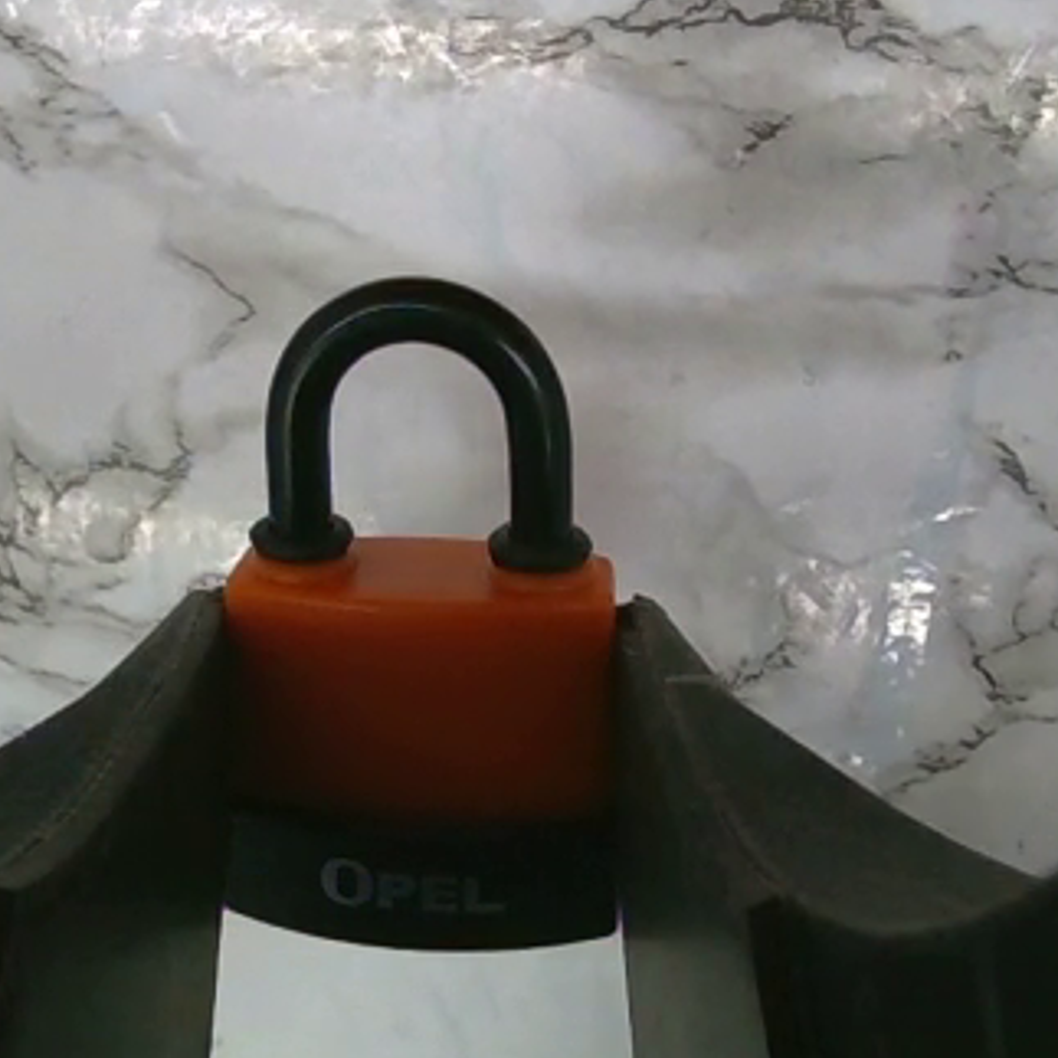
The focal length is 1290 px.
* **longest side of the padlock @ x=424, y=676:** 2.7 inches
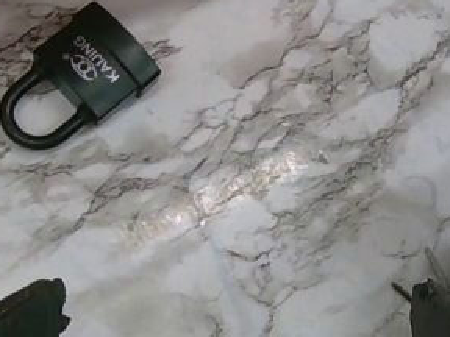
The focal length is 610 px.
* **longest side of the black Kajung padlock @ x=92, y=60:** 3.5 inches
